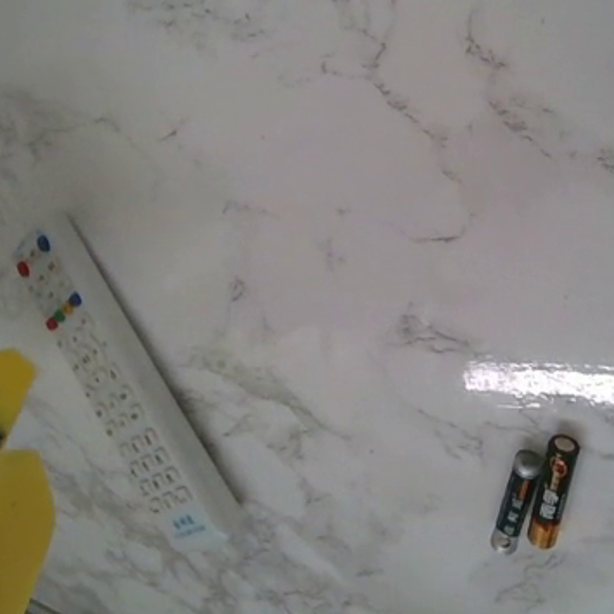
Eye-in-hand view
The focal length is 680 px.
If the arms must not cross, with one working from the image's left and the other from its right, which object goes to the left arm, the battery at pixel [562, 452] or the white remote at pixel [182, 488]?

The white remote.

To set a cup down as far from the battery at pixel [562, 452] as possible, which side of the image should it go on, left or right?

Left.

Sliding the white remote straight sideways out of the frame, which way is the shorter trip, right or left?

Left.

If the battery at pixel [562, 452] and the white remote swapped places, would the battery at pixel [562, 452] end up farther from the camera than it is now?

Yes.

